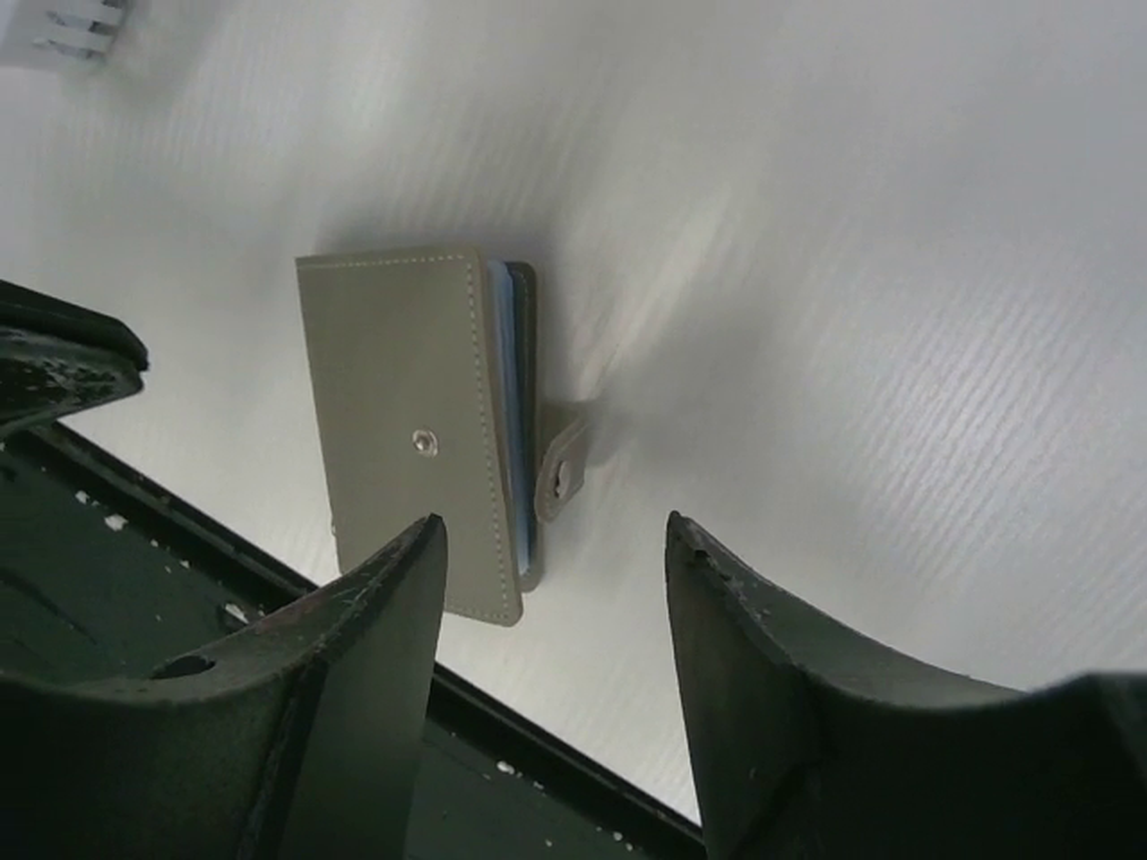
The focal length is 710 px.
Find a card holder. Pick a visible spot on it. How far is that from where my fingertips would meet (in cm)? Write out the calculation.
Where the fingertips would meet: at (555, 531), depth ≈ 14.9 cm
Card holder: at (405, 432), depth ≈ 19.5 cm
Forward = object depth − fingertip depth = 19.5 − 14.9 = 4.6 cm
Right of the fingertips ≈ -4.3 cm
Down from the fingertips ≈ -2.1 cm
Distance = √(forward² + right² + down²) = √(4.6² + (-4.3)² + (-2.1)²) = 6.6 cm
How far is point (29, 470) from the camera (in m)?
0.291
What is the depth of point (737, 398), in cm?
19.5
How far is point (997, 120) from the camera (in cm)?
16.0
